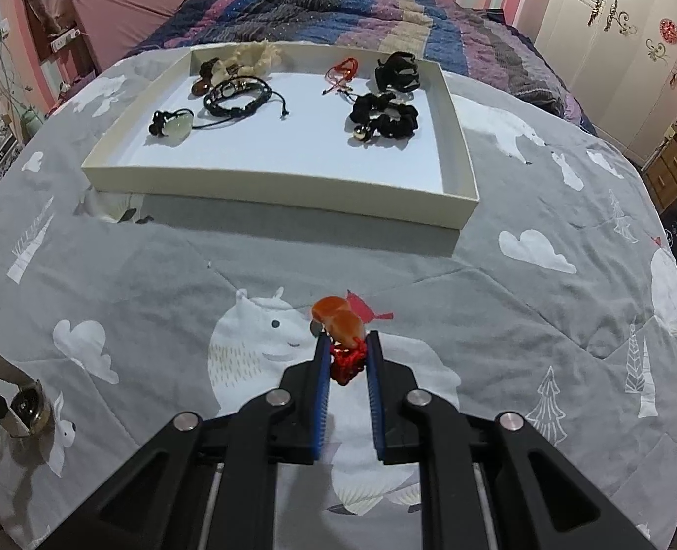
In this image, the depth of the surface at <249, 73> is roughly 10.7 in.
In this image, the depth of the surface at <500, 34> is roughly 47.5 in.
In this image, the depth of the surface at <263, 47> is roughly 11.1 in.
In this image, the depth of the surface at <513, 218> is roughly 8.8 in.
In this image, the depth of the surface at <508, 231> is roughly 8.5 in.
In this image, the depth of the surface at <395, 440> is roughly 2.7 in.
